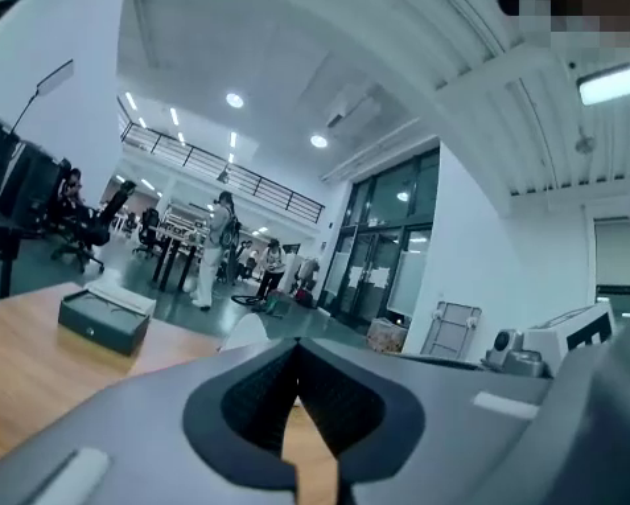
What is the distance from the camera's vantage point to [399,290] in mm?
3843

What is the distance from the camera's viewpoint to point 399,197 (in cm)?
466.4

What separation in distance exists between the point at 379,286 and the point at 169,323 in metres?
3.883

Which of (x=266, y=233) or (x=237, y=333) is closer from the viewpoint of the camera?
(x=237, y=333)

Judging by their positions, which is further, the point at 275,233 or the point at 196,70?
the point at 275,233

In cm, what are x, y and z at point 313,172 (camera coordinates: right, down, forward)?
(-1.5, -288.7, 685.9)

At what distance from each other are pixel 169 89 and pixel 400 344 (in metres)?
8.774

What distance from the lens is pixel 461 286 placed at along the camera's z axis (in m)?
2.497

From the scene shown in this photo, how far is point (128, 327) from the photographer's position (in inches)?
15.31

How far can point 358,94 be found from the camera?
3858 mm

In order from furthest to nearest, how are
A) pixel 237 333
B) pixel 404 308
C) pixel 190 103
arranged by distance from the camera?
pixel 190 103, pixel 404 308, pixel 237 333

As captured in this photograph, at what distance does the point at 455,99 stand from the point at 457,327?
2.514 meters

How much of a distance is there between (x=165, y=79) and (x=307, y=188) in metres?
5.889

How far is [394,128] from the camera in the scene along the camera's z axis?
14.993 feet

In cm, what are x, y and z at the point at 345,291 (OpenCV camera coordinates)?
(80.2, 102.7, 521.6)

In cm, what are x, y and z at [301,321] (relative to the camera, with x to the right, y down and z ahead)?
(-24.1, 134.4, 375.3)

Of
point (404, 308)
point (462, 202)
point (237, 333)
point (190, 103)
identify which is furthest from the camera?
point (190, 103)

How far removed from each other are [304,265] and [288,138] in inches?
163.09

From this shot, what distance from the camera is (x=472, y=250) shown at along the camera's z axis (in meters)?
2.510

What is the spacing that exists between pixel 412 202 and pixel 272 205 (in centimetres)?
399.9

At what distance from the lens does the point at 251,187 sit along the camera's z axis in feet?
20.043

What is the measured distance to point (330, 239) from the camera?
6.171 meters

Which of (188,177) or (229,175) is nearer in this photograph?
(188,177)
